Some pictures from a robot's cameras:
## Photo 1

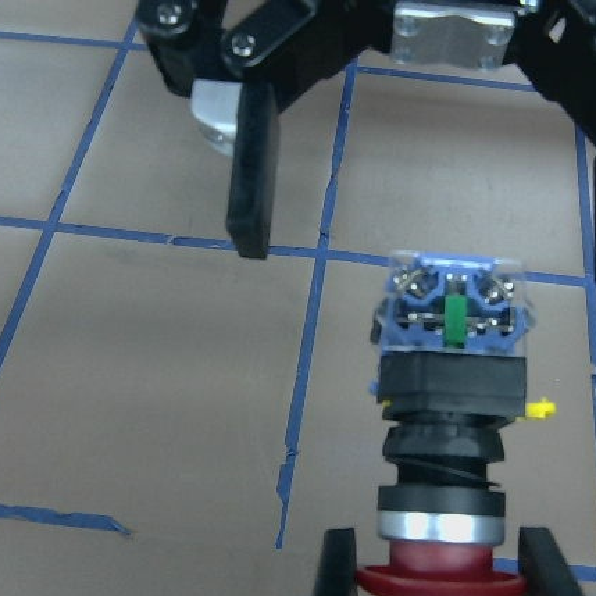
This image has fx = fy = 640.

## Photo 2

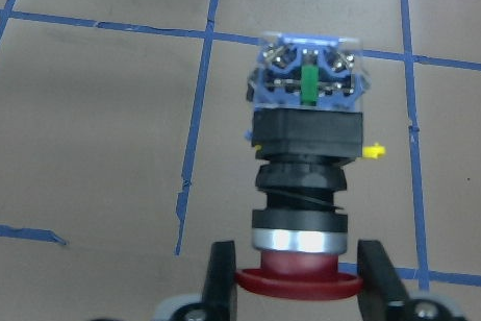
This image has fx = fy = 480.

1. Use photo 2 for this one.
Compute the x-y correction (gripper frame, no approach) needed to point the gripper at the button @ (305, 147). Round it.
0 centimeters right, 5 centimeters up
